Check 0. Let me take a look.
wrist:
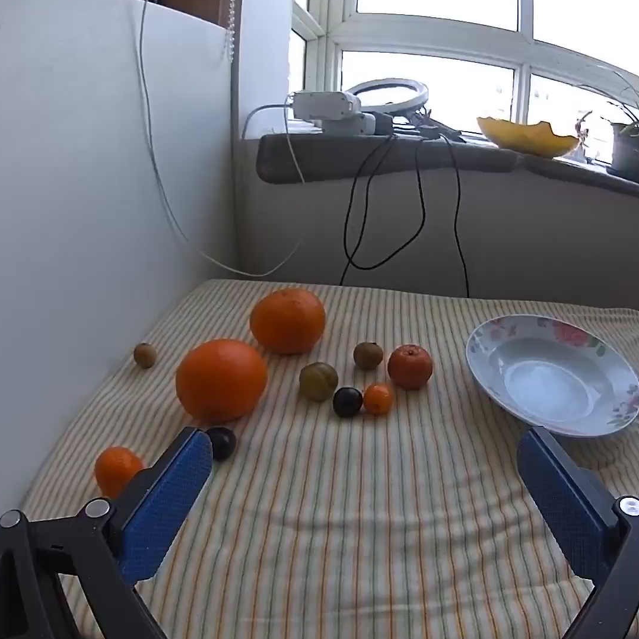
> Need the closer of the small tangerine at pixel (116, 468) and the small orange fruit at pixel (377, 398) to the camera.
The small tangerine
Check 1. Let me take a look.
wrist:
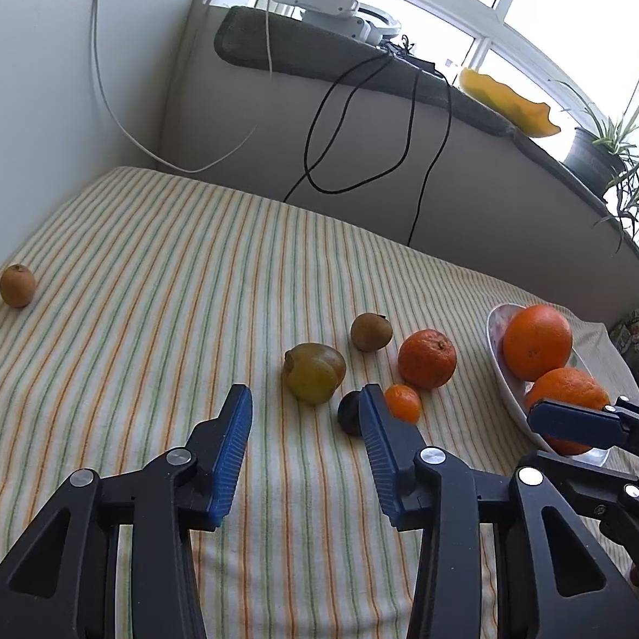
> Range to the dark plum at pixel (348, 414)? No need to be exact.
Roughly 0.17 m
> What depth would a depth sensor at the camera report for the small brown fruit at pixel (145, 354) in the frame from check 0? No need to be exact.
Roughly 0.32 m
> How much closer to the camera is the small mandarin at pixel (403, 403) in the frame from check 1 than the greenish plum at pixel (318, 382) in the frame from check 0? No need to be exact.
0.12 m
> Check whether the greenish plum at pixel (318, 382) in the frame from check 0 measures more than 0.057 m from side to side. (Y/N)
N
